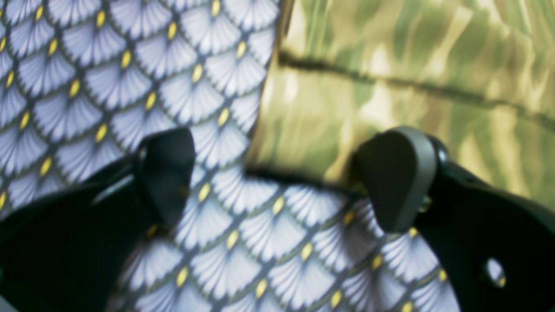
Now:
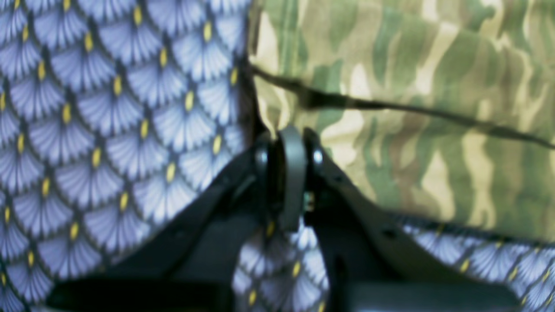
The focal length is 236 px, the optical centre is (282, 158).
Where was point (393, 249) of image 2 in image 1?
on the gripper
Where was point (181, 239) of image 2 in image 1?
on the gripper
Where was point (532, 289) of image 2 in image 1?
out of view
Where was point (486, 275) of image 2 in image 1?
out of view
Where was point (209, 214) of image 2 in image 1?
on the gripper
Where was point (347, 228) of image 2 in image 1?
on the gripper
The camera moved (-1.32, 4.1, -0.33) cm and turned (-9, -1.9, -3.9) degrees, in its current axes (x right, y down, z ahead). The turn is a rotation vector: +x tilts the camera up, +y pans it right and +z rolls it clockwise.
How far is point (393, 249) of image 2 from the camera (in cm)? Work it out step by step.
Same point in image 1: it moves with the camera, so can't triangulate
Depth by eye ≈ 5.8 cm
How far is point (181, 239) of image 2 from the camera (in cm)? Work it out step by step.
Same point in image 1: it moves with the camera, so can't triangulate
Depth by eye ≈ 6.0 cm
